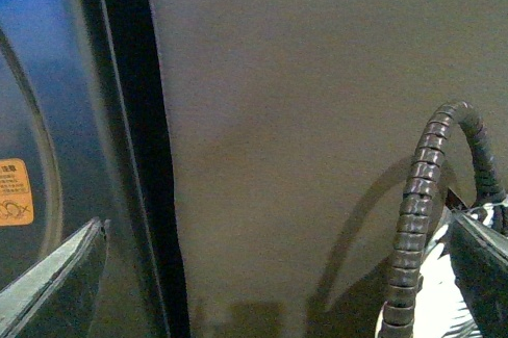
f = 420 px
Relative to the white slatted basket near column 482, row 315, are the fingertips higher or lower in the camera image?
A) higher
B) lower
A
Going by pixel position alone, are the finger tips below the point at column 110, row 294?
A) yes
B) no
B
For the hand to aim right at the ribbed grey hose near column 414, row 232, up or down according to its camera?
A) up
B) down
B
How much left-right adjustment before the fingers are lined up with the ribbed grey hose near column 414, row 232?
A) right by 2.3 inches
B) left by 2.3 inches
A
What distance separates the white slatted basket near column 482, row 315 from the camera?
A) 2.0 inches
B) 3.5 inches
B
